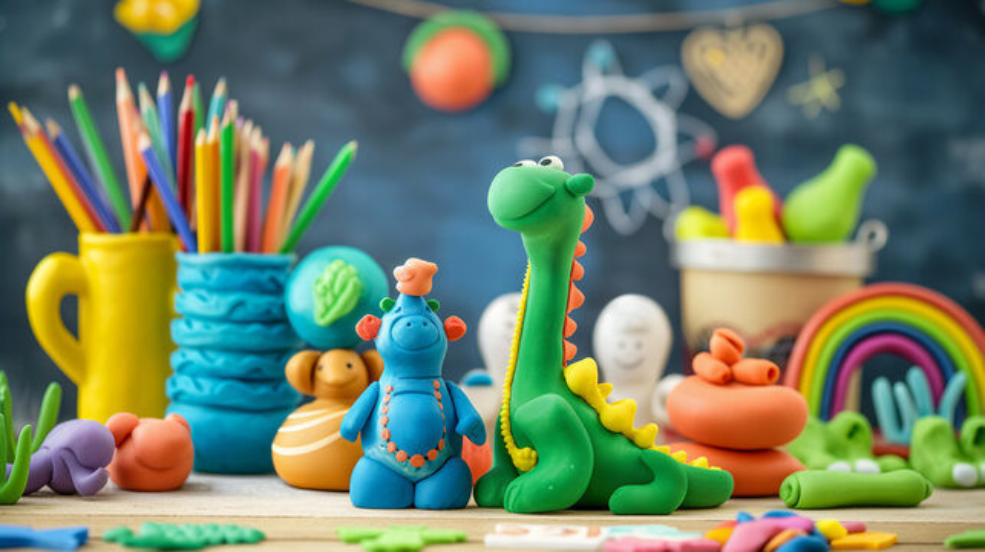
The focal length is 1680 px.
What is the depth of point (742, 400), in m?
0.783
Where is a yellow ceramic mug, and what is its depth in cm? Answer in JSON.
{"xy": [109, 319], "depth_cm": 85.5}
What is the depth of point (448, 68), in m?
1.087
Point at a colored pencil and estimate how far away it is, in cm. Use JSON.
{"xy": [134, 155], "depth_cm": 87.6}
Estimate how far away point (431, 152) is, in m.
1.113
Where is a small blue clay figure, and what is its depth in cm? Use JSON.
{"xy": [411, 407], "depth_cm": 74.5}
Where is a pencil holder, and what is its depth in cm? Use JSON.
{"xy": [232, 358], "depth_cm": 83.3}
